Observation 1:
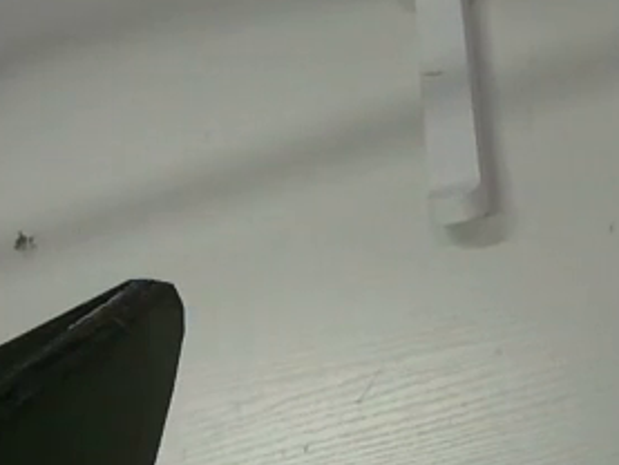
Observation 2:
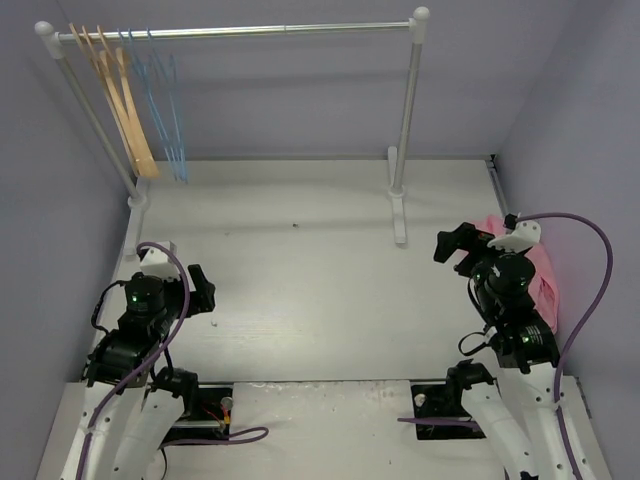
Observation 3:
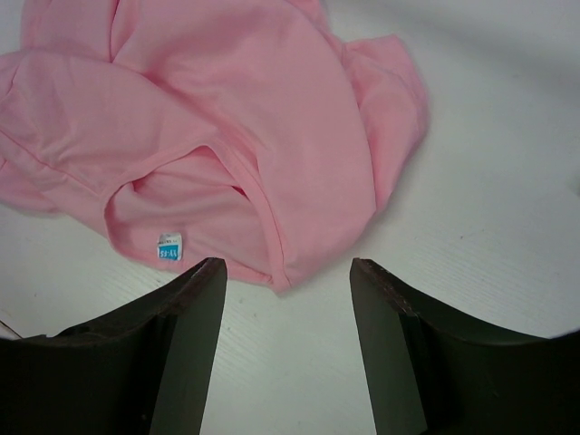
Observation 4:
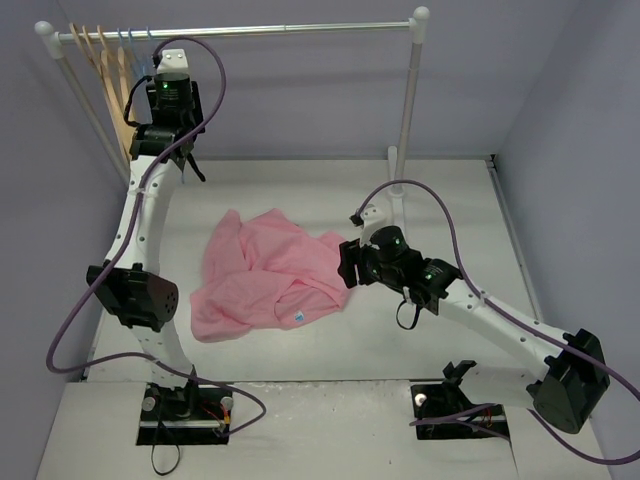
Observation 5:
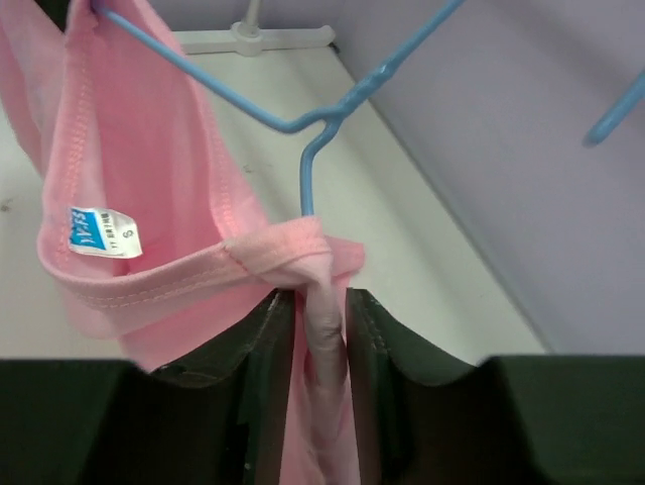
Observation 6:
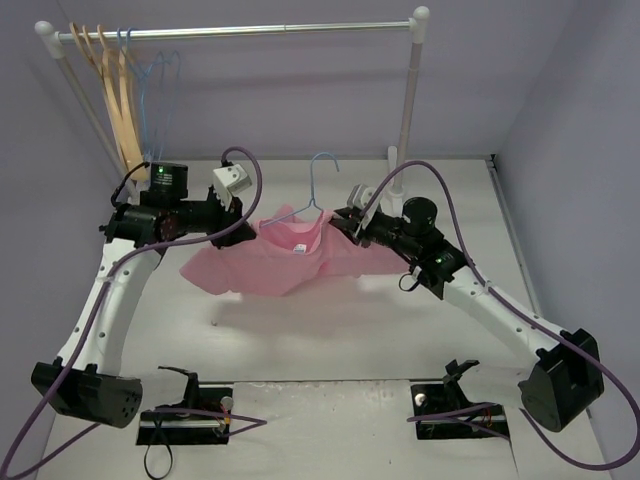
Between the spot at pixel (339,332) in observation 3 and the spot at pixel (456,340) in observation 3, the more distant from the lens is the spot at pixel (339,332) in observation 3.
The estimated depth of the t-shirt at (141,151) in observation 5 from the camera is 19.9 cm.
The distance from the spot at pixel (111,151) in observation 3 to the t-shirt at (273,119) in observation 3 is 14.9 cm.
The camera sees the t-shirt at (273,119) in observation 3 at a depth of 29.9 cm.
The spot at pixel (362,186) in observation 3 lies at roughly 27.3 cm from the camera.
